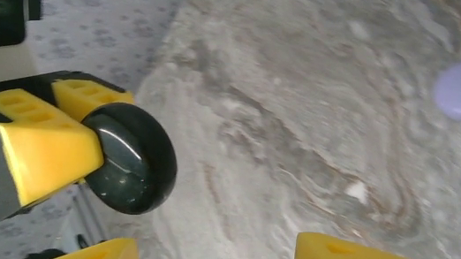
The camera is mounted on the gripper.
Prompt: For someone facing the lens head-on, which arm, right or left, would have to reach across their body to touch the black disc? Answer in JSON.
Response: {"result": "left"}

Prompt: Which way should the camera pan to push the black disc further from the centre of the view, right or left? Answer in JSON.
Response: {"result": "right"}

